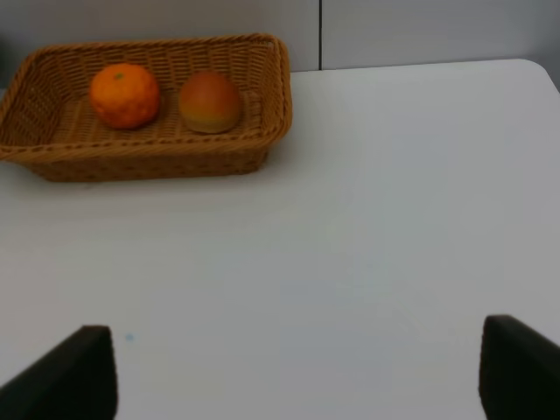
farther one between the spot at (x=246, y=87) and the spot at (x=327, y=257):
the spot at (x=246, y=87)
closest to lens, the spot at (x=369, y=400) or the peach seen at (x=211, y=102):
the spot at (x=369, y=400)
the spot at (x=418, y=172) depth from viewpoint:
21.2 in
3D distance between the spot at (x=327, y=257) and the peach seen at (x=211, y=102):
8.1 in
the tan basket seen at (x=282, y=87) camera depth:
21.3 in
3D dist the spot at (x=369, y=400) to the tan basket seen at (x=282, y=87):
12.4 in
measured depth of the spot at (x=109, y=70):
22.3 in
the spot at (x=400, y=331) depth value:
16.4 in
